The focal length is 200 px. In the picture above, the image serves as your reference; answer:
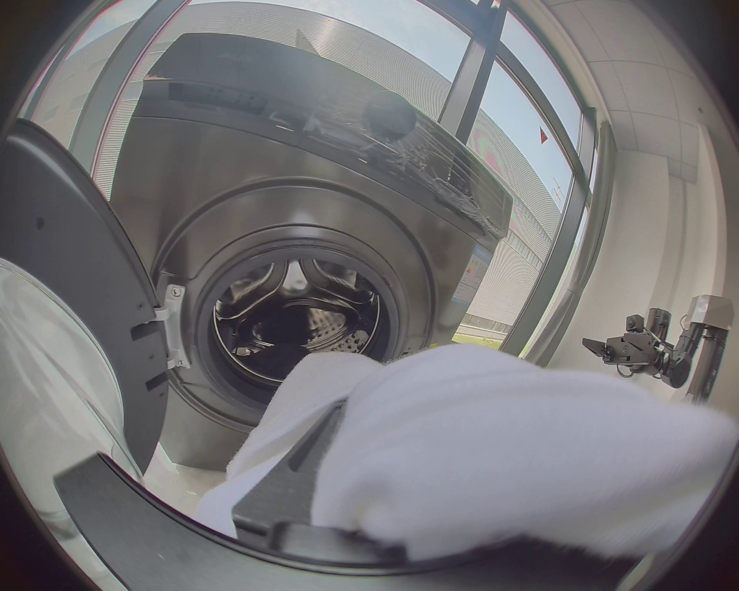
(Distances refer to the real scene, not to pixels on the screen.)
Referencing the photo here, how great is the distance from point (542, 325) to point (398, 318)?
207.8cm

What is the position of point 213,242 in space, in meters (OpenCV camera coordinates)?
(-0.177, -0.060, 0.188)

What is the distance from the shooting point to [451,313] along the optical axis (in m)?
0.373

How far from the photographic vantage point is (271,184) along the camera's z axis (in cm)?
18.5

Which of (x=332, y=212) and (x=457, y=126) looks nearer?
(x=332, y=212)

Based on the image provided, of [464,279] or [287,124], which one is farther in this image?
[464,279]

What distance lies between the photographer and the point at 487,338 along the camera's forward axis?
1374 mm

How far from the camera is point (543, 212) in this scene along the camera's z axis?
45.46 inches

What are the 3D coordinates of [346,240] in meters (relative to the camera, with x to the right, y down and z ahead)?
(-0.029, -0.070, 0.248)

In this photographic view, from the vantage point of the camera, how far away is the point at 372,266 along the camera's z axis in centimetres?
27.6

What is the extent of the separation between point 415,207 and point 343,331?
1.573 ft

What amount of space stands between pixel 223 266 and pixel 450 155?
13.34 inches

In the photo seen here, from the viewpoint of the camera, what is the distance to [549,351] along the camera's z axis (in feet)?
4.980

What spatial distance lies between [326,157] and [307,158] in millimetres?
21

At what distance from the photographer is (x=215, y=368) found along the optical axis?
25.2 cm

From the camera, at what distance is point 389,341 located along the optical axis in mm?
348

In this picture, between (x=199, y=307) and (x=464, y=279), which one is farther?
(x=464, y=279)
